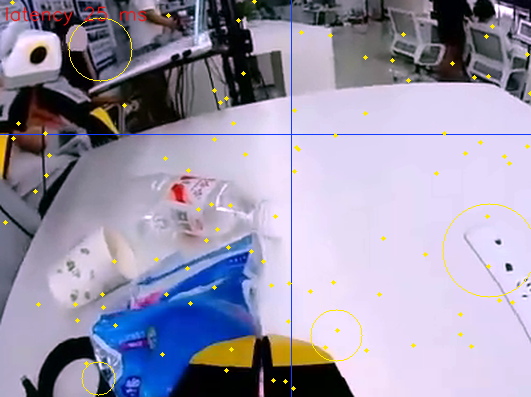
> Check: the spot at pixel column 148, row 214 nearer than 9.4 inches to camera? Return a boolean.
False
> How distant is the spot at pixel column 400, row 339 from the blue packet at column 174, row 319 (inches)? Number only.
6.4
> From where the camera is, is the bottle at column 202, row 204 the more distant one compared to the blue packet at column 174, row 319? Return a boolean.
True
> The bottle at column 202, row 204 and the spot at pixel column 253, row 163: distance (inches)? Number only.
6.0
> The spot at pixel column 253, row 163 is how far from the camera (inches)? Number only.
15.3
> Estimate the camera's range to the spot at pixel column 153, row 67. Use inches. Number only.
18.1
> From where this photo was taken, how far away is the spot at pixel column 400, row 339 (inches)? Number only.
6.8
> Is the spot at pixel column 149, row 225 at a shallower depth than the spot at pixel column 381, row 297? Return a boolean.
False
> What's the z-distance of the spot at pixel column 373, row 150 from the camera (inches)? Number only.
14.8
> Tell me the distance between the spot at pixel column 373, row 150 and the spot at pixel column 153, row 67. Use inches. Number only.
16.5
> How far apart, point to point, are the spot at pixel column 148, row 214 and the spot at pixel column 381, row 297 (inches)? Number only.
11.2
